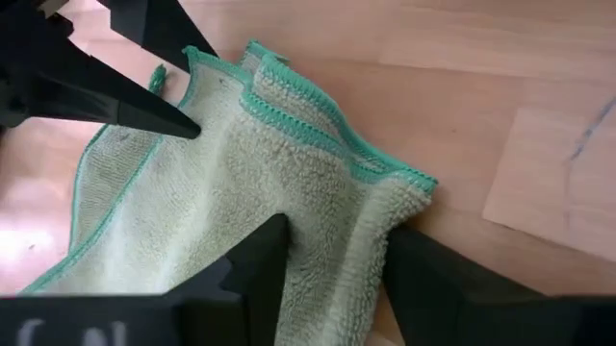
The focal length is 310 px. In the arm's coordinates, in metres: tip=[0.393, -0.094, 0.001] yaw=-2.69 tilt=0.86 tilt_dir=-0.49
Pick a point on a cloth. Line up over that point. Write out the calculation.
Cloth: pixel (176, 195)
Spot straight below the gripper: (338, 224)
Offset right in the picture ~ -0.089 m
Offset up in the picture ~ 0.021 m
Picture right, in the arm's axes = (cos(yaw), sin(yaw)) = (cos(-2.69), sin(-2.69)) = (-0.900, -0.436)
Picture up, in the arm's axes = (-sin(yaw), cos(yaw)) = (0.436, -0.900)
Move = offset right * picture right + offset up * picture up = -0.089 * (-0.900, -0.436) + 0.021 * (0.436, -0.900) = (0.089, 0.020) m
Target = tip + move = (0.393, -0.094) + (0.089, 0.020) = (0.482, -0.074) m
Distance to move = sqrt(0.089**2 + 0.020**2) = 0.091 m
Lined up before moving (within 0.02 m)? 0.091 >= 0.02, so no
